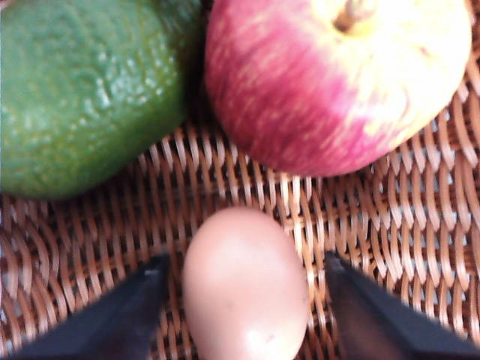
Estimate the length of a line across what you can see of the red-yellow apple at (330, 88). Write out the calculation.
Physical size: about 6.5 cm
Opposite edges: (206, 88), (457, 88)
Apparent size = 457 - 206 = 251 px
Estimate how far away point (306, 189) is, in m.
0.15
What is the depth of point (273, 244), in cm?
11.1
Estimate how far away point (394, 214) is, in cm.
13.9
